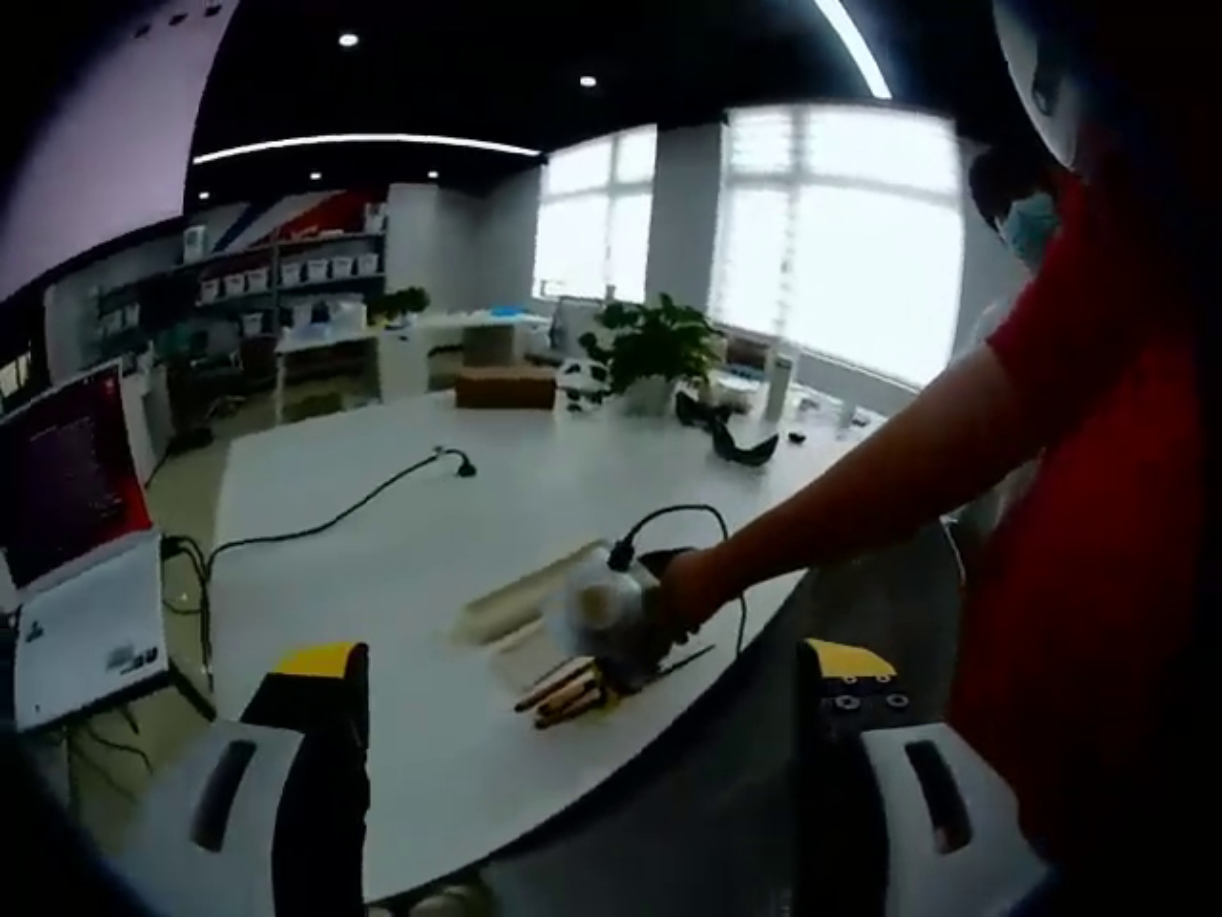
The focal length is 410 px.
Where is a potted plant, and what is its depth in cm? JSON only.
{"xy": [659, 348], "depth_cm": 116.3}
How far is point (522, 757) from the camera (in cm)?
29.7
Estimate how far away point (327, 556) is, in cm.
50.4
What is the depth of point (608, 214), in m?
3.489
